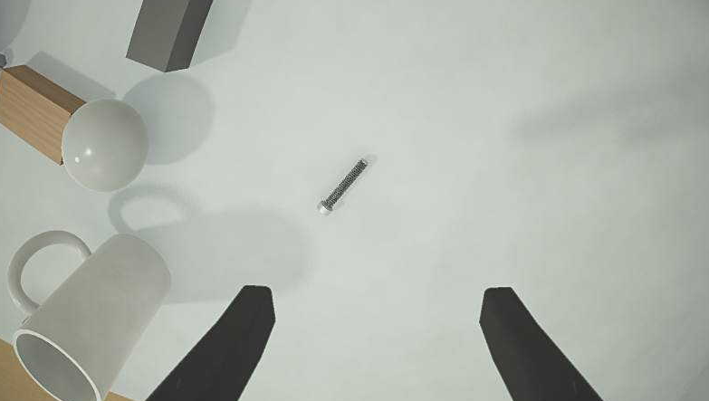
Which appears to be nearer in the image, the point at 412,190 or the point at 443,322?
the point at 412,190

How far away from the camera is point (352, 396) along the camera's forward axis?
12.27 inches

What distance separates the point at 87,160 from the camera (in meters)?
0.171

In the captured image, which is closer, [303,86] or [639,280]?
[303,86]

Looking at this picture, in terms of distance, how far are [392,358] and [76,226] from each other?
27.7cm

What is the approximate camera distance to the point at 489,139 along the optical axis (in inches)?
8.74

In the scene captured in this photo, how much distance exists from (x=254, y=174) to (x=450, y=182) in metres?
0.122

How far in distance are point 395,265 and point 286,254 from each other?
0.242ft

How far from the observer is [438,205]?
0.239m

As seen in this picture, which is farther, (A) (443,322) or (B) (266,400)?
(B) (266,400)

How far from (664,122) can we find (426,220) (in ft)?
0.641

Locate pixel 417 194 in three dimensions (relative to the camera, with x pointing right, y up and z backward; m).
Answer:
(0.039, 0.004, -0.236)

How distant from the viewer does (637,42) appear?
0.631ft

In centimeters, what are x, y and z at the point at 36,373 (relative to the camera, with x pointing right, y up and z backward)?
(-20.1, -10.9, -16.6)

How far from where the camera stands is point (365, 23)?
0.197 m

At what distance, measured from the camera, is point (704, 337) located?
11.97 inches

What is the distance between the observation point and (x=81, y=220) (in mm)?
248
